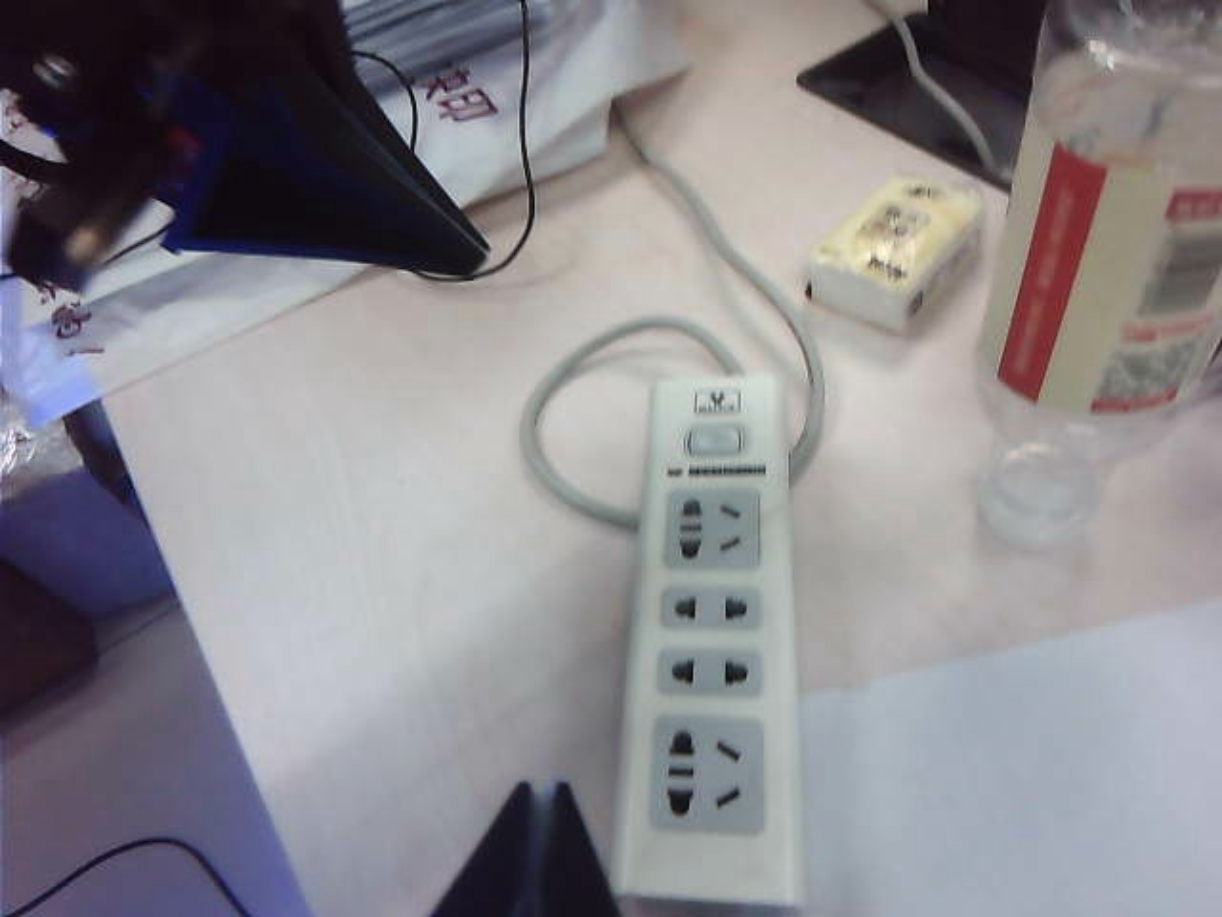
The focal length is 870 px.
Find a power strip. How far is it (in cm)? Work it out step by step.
Pixel: (711, 772)
Endpoints: (631, 641), (793, 641)
Apparent size = 793 - 631 = 162 px
True size ≈ 5.4 cm
Depth = focal length * true size / apparent size = 870 * 5.4 / 162 = 29.0 cm
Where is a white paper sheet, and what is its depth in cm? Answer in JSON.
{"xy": [1041, 778], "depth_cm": 28.5}
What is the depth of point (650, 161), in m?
0.528
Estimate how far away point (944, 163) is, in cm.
48.6
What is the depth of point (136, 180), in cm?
20.4
